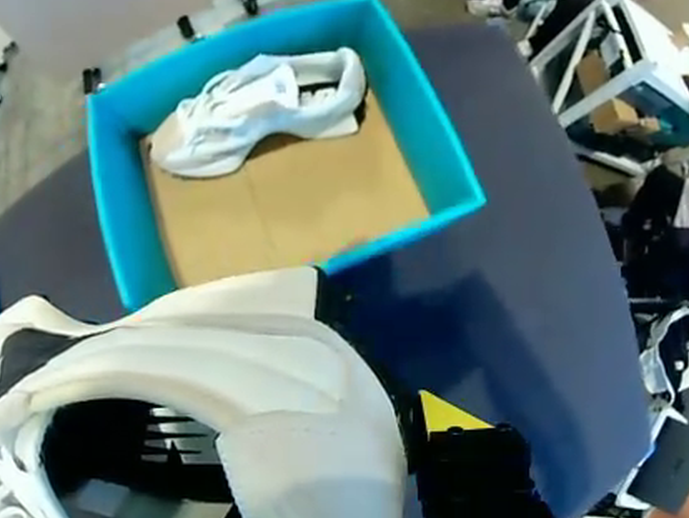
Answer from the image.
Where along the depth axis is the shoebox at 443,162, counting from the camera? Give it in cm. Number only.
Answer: 37.0
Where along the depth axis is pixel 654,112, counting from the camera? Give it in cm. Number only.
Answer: 81.7
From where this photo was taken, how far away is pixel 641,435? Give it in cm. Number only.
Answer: 46.5
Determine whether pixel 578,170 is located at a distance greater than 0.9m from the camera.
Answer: No
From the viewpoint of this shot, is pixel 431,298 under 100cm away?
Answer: Yes
